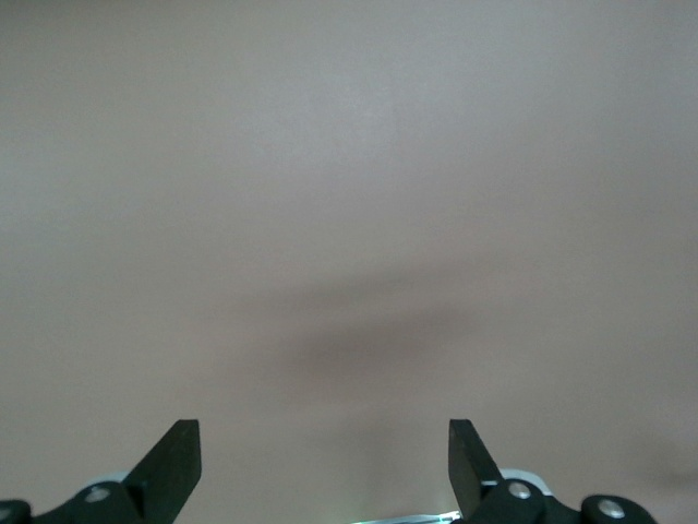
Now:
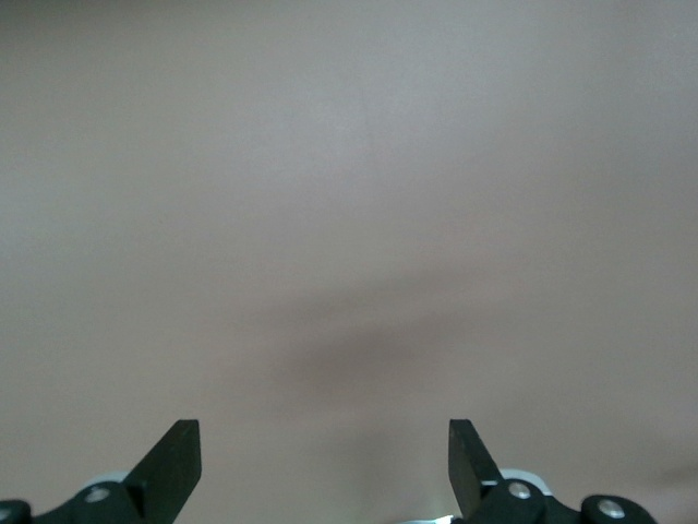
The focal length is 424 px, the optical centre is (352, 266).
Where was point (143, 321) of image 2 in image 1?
[144, 309]
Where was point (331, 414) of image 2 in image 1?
[336, 407]
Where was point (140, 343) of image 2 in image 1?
[141, 331]
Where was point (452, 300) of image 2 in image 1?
[463, 293]
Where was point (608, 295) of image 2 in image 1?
[620, 291]
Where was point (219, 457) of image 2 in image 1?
[221, 450]
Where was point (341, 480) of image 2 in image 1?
[346, 474]
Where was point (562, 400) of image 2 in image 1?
[570, 395]
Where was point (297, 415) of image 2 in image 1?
[302, 407]
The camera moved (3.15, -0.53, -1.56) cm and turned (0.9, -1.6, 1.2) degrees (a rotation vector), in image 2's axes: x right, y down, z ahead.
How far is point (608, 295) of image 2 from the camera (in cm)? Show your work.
In image 1: (620, 291)
Lens distortion: small
Corrected for the turn = (620, 291) rotated by (-0.9, 1.6, -1.2) degrees = (638, 292)
Shift in x = 638 - 608 = 30 px
Pixels from centre = 638 - 352 = 286 px
Depth = (focal length * move right - pixels from centre * move ahead) / shift = (424 * 3.15 - 286 * (-1.56)) / 30 = (1335.6 - (-446.16)) / 30 = 1781.76 / 30 = 59.4 cm
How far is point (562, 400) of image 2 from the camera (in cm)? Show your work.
In image 1: (570, 395)
Lens distortion: small
Corrected for the turn = (570, 395) rotated by (-0.9, 1.6, -1.2) degrees = (589, 400)
Shift in x = 589 - 562 = 27 px
Pixels from centre = 589 - 352 = 237 px
Depth = (focal length * move right - pixels from centre * move ahead) / shift = (424 * 3.15 - 237 * (-1.56)) / 27 = (1335.6 - (-369.72)) / 27 = 1705.32 / 27 = 63.2 cm
